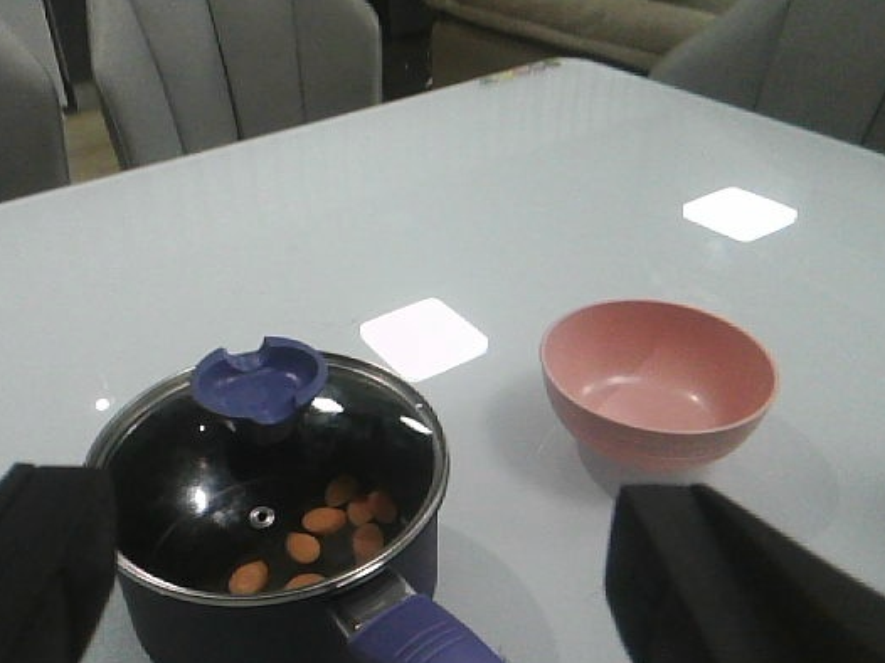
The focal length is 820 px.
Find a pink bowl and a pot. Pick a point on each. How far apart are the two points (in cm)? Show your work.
Pink bowl: pixel (658, 384), depth ≈ 54.5 cm
Pot: pixel (276, 472), depth ≈ 49.4 cm
Gap in the image plane ≈ 25.1 cm
Depth gap = 54.5 − 49.4 = 5.1 cm
Straight-line distance = √(gap in the image plane² + depth gap²) = √(25.1² + 5.1²) = 25.6 cm
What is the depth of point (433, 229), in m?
0.766
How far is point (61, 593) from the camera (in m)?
0.088
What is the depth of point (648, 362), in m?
0.558
